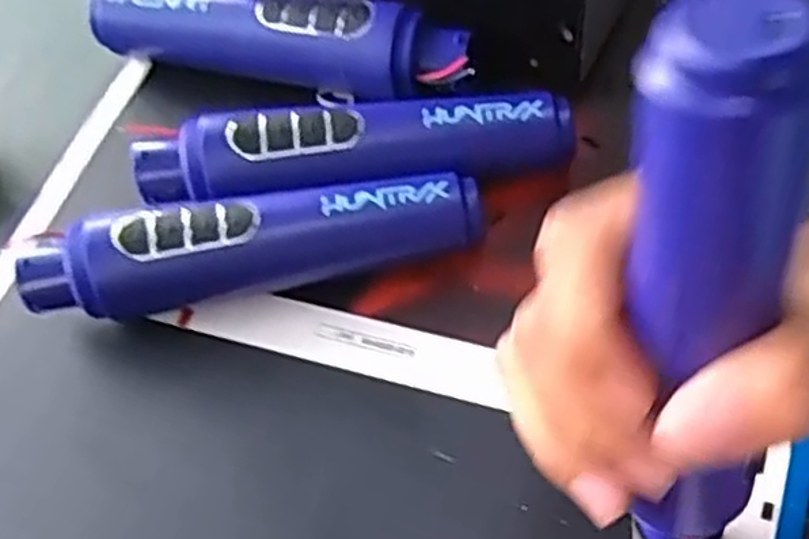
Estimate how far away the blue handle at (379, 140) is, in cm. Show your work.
Opposite edges: (132, 161), (575, 129)
Real size: about 17.9 cm
Apparent size = sqrt((575 - 132)^2 + (161 - 129)^2) = 444 px
Focal length: about 900 px
Depth = focal length * real size / apparent size = 900 * 17.9 / 444 = 36.3 cm
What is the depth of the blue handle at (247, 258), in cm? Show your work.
Opposite edges: (15, 285), (480, 205)
Real size: about 18.2 cm
Apparent size = sqrt((480 - 15)^2 + (285 - 205)^2) = 472 px
Depth = focal length * real size / apparent size = 900 * 18.2 / 472 = 34.7 cm
